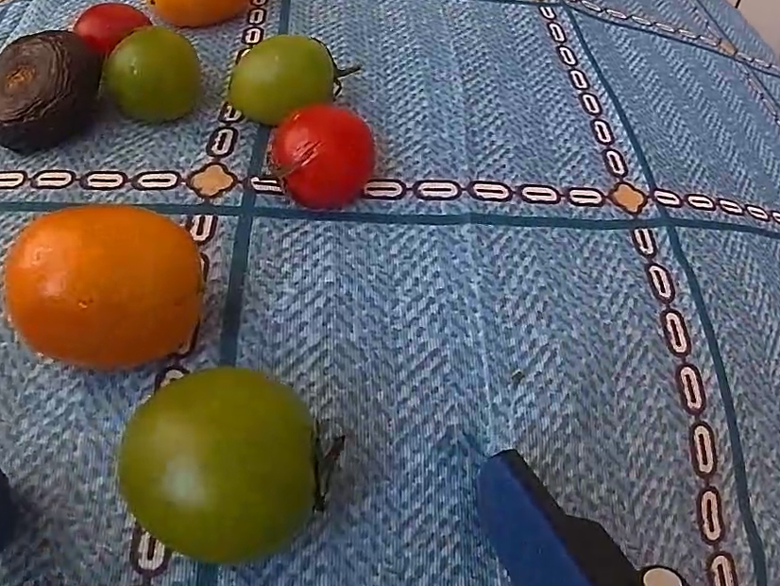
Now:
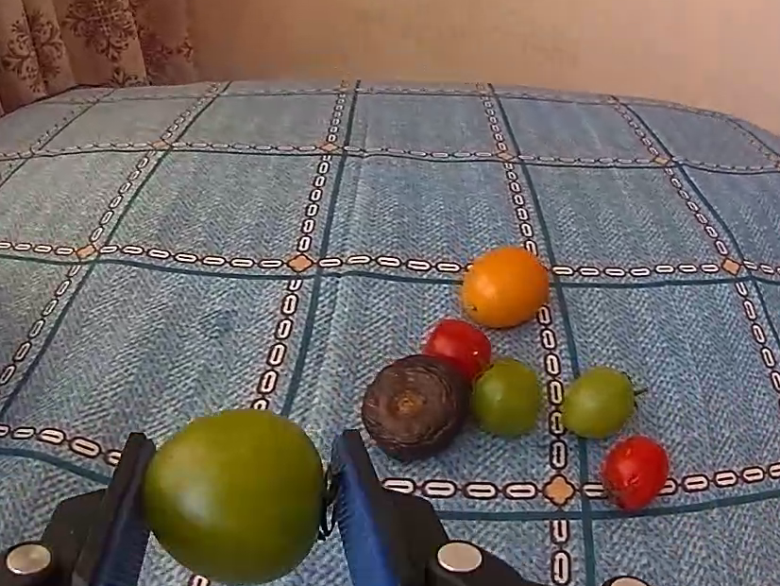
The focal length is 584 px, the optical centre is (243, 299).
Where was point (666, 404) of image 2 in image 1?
[405, 100]
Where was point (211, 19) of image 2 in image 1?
out of view
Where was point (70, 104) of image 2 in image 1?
out of view
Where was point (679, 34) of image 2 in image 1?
out of view
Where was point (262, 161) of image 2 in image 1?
out of view
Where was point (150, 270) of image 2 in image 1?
out of view
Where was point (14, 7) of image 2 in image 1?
out of view
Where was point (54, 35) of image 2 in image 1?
out of view
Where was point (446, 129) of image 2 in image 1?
out of view
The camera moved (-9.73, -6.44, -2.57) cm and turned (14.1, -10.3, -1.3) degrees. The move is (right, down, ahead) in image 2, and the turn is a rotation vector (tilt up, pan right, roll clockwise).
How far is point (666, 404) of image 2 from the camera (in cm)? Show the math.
In image 1: (405, 100)
Lens distortion: too large to triangulate
Depth ~ 20.1 cm
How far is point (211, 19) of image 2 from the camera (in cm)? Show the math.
In image 1: out of view, so can't triangulate
Depth ~ 108.3 cm
